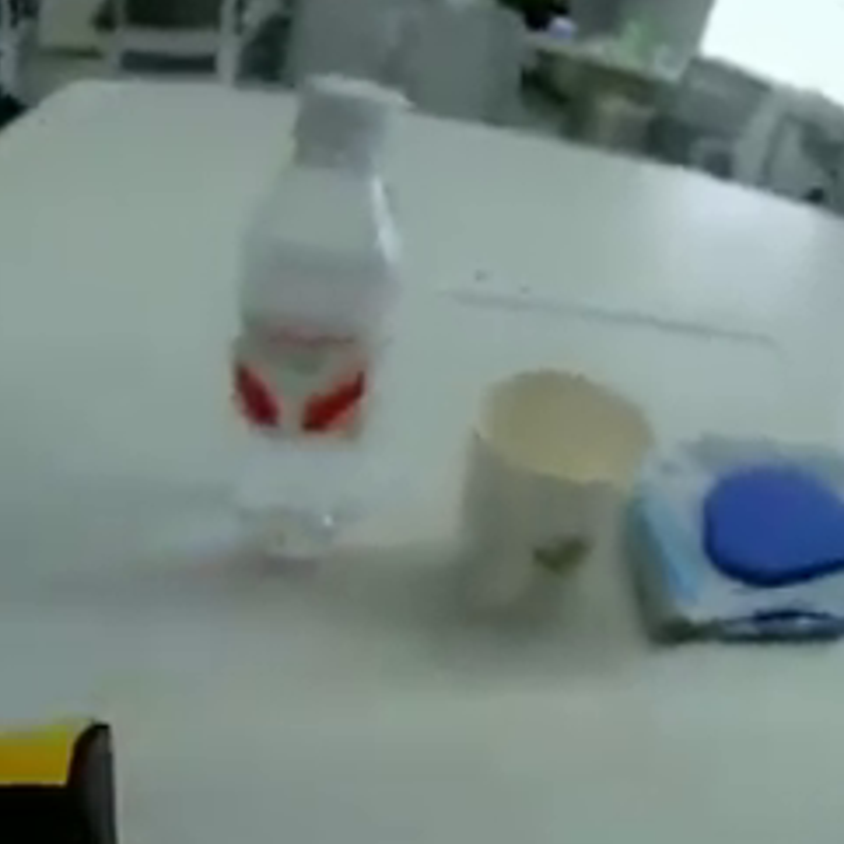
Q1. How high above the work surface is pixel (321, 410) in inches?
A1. 3

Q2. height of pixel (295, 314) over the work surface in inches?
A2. 4

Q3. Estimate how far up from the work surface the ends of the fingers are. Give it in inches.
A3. 4

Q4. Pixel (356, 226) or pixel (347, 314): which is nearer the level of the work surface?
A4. pixel (347, 314)

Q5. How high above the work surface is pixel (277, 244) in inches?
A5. 5

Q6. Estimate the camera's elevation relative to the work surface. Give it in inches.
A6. 9

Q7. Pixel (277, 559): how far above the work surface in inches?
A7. 0

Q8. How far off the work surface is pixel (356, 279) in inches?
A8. 5

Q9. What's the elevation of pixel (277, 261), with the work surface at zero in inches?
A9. 5

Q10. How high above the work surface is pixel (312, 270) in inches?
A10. 5

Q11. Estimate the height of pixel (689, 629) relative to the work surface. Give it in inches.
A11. 0

